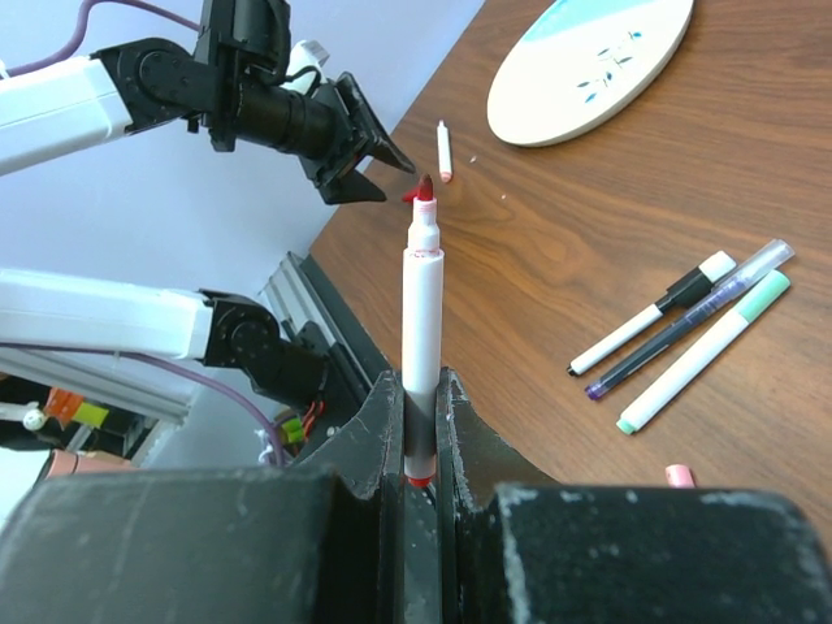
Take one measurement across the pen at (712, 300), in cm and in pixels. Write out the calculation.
Physical size ≈ 14.0 cm
Opposite edges: (587, 395), (786, 244)
Apparent size = √((786 - 587)² + (395 - 244)²) = 250 px
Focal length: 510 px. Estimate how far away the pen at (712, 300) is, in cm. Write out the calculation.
Distance from the camera = focal length · physical size / apparent size = 510 · 14.0 / 250 = 28.6 cm
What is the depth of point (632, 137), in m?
0.405
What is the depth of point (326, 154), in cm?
51.3
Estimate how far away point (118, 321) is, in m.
0.412
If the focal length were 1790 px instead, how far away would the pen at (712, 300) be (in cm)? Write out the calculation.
Distance from the camera = focal length · physical size / apparent size = 1790 · 14.0 / 250 = 100.2 cm
